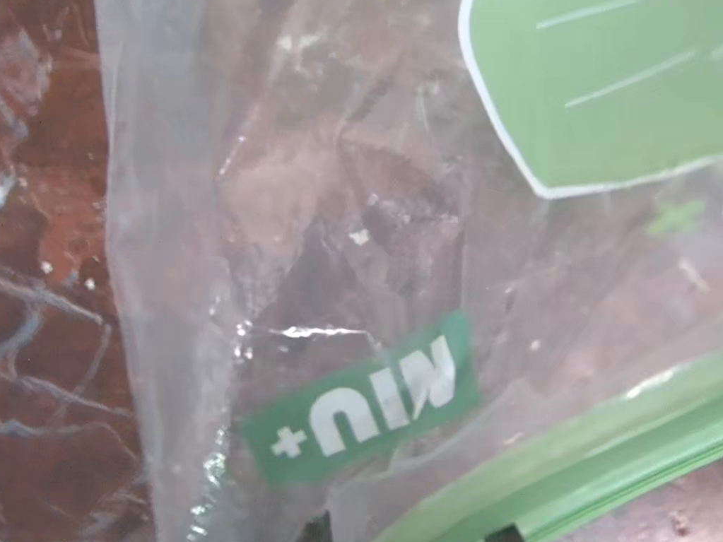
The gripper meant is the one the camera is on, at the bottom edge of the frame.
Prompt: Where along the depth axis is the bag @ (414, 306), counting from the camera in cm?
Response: 14.6 centimeters.

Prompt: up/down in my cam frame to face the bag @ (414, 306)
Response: Up.

